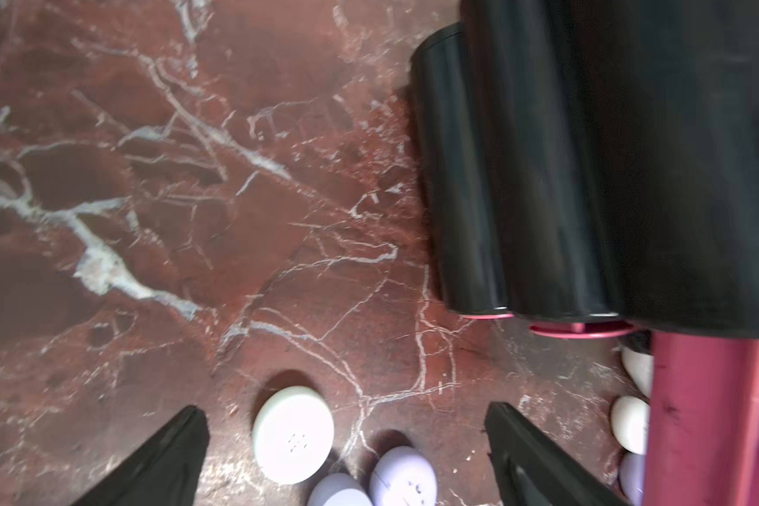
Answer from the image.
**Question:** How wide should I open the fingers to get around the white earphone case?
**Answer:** Roughly 4.9 cm.

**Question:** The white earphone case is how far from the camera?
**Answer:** Approximately 17.5 cm.

